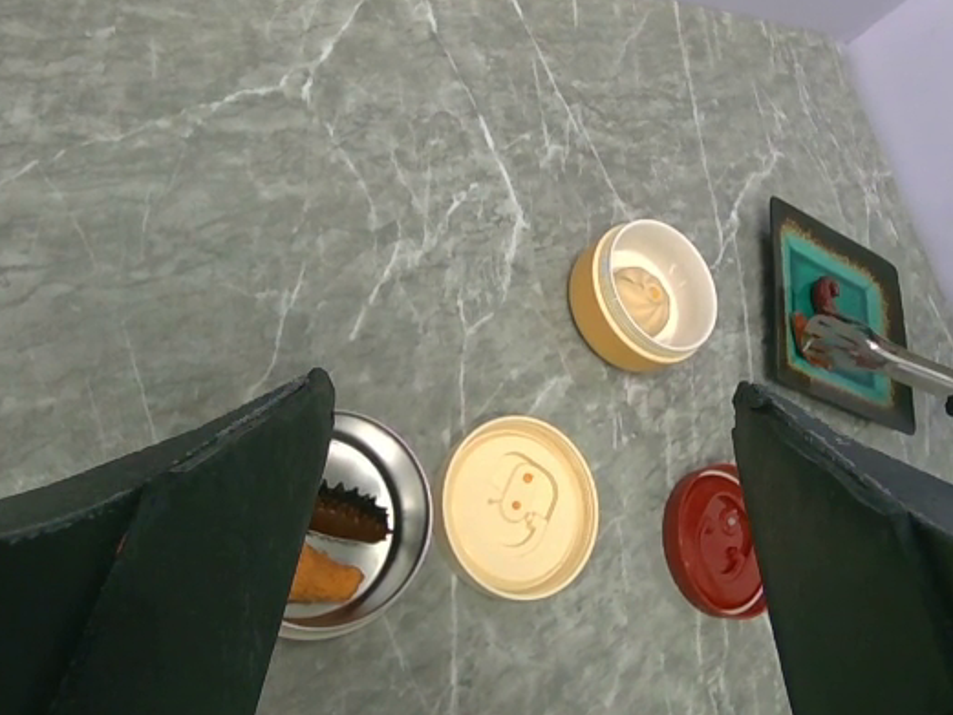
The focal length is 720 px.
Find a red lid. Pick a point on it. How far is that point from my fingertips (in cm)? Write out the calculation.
Where the fingertips would meet: pixel (530, 395), depth ≈ 14.9 cm
Red lid: pixel (710, 551), depth ≈ 55.1 cm
Forward = object depth - fingertip depth = 55.1 - 14.9 = 40.2 cm
Right of the fingertips ≈ 12.3 cm
Down from the fingertips ≈ 16.8 cm
Straight-line distance = √(forward² + right² + down²) = √(40.2² + 12.3² + 16.8²) = 45.3 cm
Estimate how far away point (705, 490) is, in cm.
56.4
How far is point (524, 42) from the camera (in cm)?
64.5
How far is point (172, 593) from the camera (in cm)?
9.0
